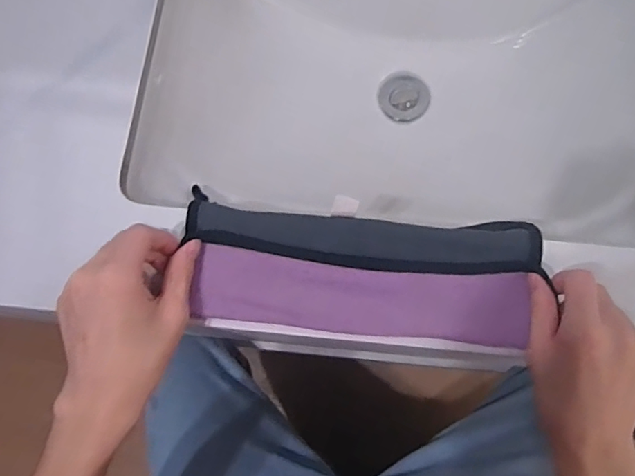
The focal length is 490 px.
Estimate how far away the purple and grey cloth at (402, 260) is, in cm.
37.8
